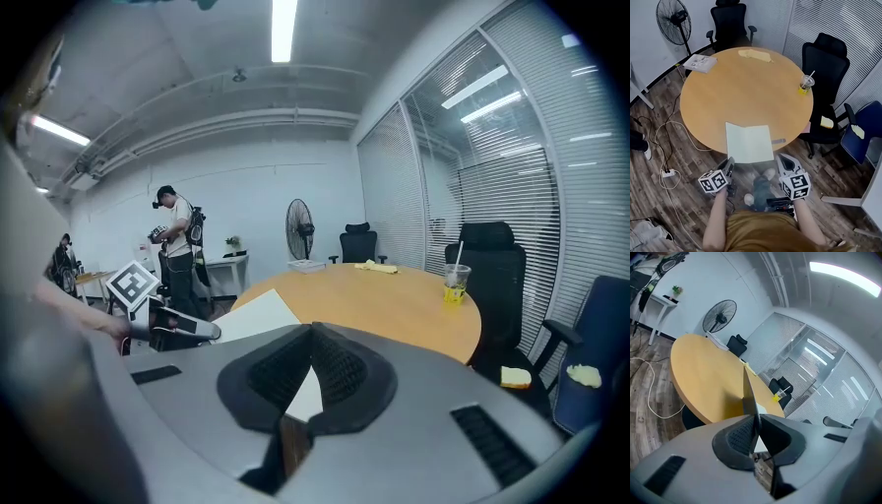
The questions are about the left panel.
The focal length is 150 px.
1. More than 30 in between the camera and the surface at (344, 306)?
No.
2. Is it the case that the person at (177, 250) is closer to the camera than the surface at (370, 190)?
Yes.
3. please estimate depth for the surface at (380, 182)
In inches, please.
67.0 in.
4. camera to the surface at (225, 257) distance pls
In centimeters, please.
201.1 cm or so.
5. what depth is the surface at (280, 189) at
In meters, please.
Its depth is about 2.169 m.
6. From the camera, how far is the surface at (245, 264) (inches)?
Depth: 86.0 in.
